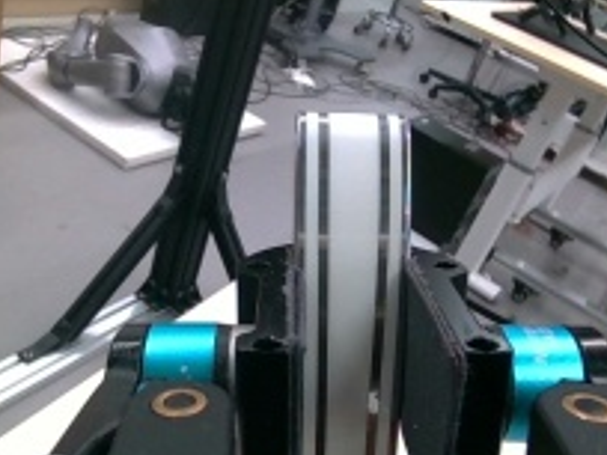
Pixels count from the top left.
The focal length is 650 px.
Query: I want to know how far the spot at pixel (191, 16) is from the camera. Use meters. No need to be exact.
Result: Roughly 3.10 m.
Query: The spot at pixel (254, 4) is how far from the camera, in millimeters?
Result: The depth is 1145 mm.
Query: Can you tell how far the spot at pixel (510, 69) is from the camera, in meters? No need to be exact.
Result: The camera is 3.98 m from the spot at pixel (510, 69).
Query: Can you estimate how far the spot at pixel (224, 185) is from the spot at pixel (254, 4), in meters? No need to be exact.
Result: Around 0.37 m, point to point.
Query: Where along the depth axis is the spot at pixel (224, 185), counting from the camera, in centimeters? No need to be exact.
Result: 134 cm.
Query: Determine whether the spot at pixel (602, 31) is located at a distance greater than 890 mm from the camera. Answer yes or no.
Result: yes
